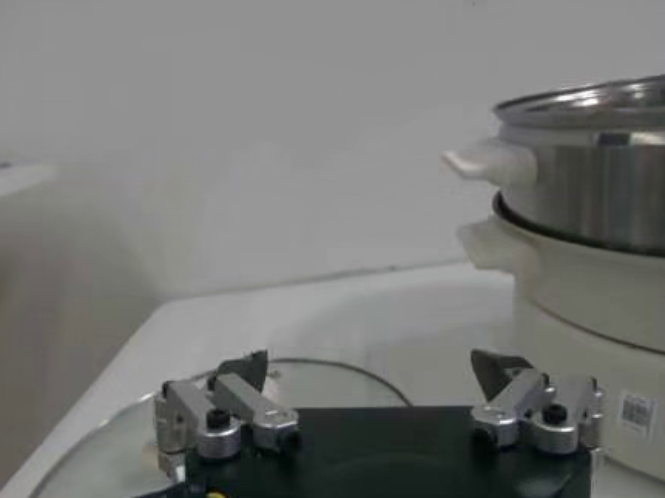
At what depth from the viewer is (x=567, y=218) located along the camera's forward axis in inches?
11.09

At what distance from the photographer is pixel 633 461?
28.9 cm

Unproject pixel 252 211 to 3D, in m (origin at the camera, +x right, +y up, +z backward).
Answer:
(-0.106, 0.050, -0.677)

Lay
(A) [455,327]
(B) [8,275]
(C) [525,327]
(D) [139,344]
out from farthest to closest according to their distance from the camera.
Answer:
1. (B) [8,275]
2. (D) [139,344]
3. (A) [455,327]
4. (C) [525,327]

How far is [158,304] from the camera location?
0.72 metres

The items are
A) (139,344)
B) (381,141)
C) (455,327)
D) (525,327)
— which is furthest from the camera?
(381,141)

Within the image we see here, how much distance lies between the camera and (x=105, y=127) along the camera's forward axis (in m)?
0.64

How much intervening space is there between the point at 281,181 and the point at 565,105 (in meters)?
0.36

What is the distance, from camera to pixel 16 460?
2.629ft

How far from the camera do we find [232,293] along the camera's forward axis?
0.70 meters

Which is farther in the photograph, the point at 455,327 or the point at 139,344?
the point at 139,344

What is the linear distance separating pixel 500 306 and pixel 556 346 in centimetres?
24.0

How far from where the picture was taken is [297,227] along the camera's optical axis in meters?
0.68

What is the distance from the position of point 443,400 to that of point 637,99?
0.31m

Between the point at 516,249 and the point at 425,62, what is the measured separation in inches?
14.87

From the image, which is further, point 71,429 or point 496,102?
point 496,102

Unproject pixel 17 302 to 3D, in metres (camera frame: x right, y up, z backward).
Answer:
(-0.442, -0.075, -0.719)

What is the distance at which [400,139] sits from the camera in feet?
2.12

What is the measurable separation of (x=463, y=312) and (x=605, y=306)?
280mm

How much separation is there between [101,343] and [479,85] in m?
0.63

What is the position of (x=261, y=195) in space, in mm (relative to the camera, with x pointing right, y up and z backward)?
(-93, 71, -669)

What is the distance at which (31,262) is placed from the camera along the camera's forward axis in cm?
70.0

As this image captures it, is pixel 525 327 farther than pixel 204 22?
No
